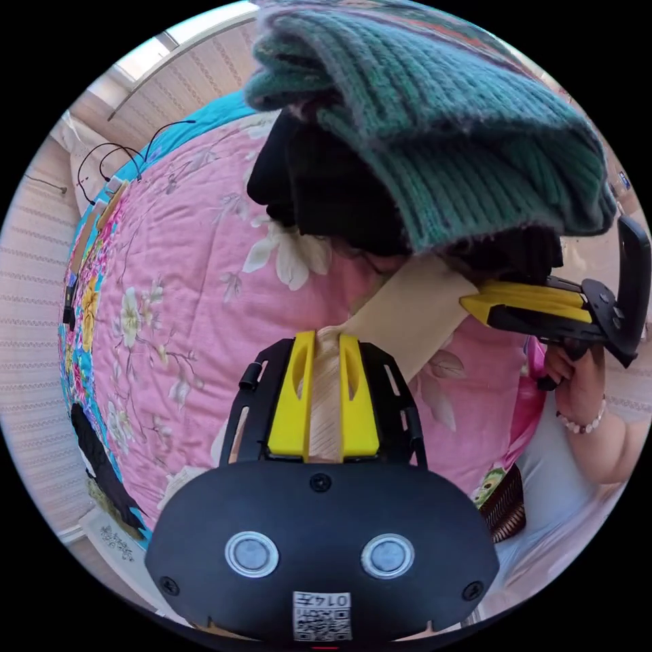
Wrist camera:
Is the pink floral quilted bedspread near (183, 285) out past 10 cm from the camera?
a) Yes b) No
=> a) Yes
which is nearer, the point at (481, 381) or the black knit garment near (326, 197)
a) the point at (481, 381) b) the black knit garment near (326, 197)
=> b) the black knit garment near (326, 197)
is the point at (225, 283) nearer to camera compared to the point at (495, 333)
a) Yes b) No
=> b) No
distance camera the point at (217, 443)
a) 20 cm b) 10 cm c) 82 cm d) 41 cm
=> a) 20 cm
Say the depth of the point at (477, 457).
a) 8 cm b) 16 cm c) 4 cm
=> b) 16 cm
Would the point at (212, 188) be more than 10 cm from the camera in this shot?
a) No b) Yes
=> b) Yes
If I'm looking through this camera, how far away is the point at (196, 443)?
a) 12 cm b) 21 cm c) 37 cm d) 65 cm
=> b) 21 cm
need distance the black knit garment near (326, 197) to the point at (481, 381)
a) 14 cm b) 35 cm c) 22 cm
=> c) 22 cm
